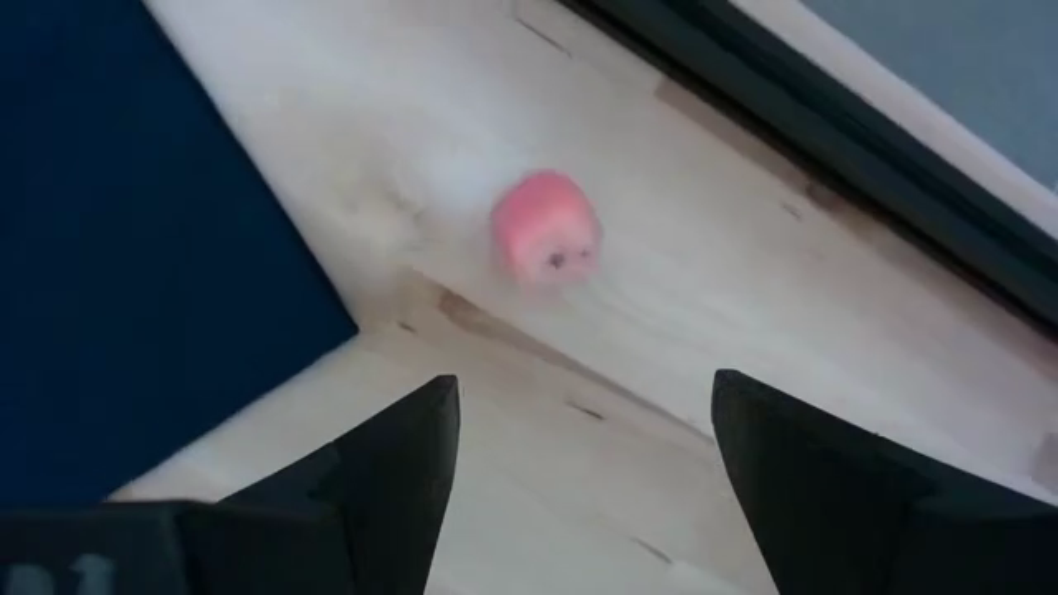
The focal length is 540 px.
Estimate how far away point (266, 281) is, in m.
0.163
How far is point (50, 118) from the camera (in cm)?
15.0
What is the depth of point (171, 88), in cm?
15.4
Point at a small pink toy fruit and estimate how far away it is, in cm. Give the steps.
Pixel: (546, 222)
Endpoints: (521, 181), (570, 280)
Span in pixels = √((570 - 521)² + (280 - 181)²) = 110 px
Actual span ≈ 3.1 cm
Depth = focal length × actual span / span in pixels = 540 × 3.1 / 110 = 15.2 cm
